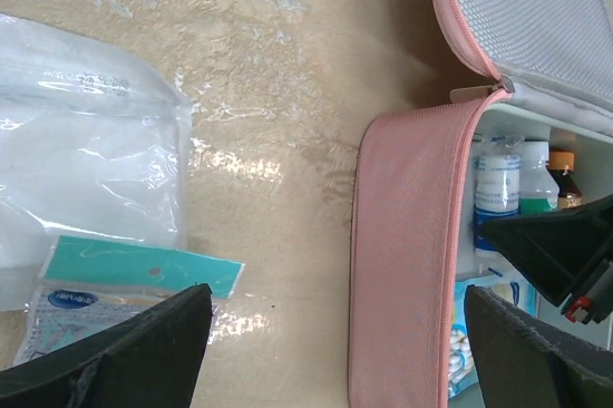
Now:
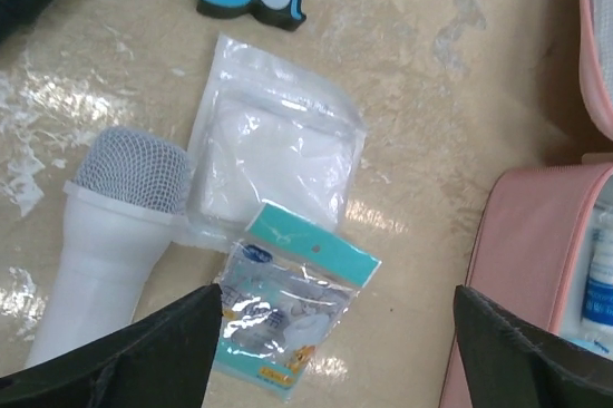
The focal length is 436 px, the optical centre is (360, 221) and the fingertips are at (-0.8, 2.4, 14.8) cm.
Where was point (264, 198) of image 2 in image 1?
[57, 227]
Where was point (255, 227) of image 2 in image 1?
[56, 268]
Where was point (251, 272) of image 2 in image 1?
[72, 321]
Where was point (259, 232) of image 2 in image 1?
[63, 272]
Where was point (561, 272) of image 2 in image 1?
[448, 218]
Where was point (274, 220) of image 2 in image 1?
[81, 251]
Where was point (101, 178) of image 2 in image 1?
out of view
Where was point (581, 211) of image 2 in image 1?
[458, 153]
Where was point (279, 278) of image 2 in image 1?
[115, 316]
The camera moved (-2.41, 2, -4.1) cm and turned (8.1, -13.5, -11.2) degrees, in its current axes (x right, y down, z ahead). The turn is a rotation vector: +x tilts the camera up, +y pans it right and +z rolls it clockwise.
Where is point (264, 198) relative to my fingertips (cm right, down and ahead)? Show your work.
Match in image 1: (57, 227)
Lens distortion: small
Corrected for the turn = (57, 227) rotated by (-8.1, 13.5, 11.2) degrees = (187, 241)
Shift in x = 187 − 264 = -77 px
Pixels from centre = 187 − 360 = -173 px
Depth = (focal length × move right − pixels from centre × move ahead) / shift = (436 × (-2.41) − (-173) × (-4.1)) / (-77) = (-1050.76 − 709.3) / (-77) = -1760.06 / (-77) = 22.9 cm
Right of the camera = (x − centre x) × depth / focal length = (264 − 360) × 22.9 / 436 = -5.0 cm
Down from the camera = (y − centre y) × depth / focal length = (198 − 221) × 22.9 / 436 = -1.2 cm
Offset = (right, down, depth) − fingertips = (-5.0, -1.2, 22.9) − (-0.8, 2.4, 14.8) = (-4.2, -3.6, 8.1) cm
If I closed now, would that point be between the fingertips? no
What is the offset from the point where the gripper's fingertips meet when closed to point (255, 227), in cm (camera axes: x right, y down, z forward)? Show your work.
Match in image 1: (56, 268)
Lens distortion: small
Corrected for the turn = (56, 268) rotated by (-8.1, 13.5, 11.2) degrees = (177, 277)
Shift in x = 177 − 255 = -78 px
Pixels from centre = 177 − 360 = -183 px
Depth = (focal length × move right − pixels from centre × move ahead) / shift = (436 × (-2.41) − (-183) × (-4.1)) / (-78) = (-1050.76 − 750.3) / (-78) = -1801.06 / (-78) = 23.1 cm
Right of the camera = (x − centre x) × depth / focal length = (255 − 360) × 23.1 / 436 = -5.6 cm
Down from the camera = (y − centre y) × depth / focal length = (227 − 221) × 23.1 / 436 = 0.3 cm
Offset = (right, down, depth) − fingertips = (-5.6, 0.3, 23.1) − (-0.8, 2.4, 14.8) = (-4.8, -2.1, 8.3) cm
If I closed now, would that point be between the fingertips? no
